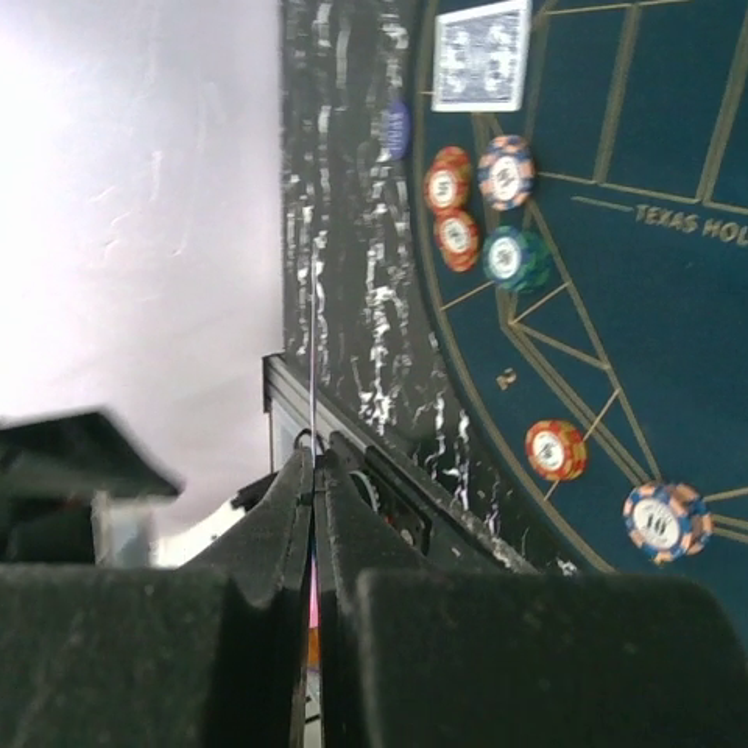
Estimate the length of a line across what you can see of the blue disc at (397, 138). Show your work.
True size ≈ 4.5 cm
Edge pixels: (397, 102), (397, 159)
Size in the image = 159 − 102 = 57 px
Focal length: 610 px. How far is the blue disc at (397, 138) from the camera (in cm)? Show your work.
Depth = focal length × true size / size in the image = 610 × 4.5 / 57 = 48.2 cm
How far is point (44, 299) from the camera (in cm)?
73.8
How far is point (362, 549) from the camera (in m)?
0.084
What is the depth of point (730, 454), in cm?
30.7
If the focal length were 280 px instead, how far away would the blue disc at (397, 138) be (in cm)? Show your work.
Depth = focal length × true size / size in the image = 280 × 4.5 / 57 = 22.1 cm
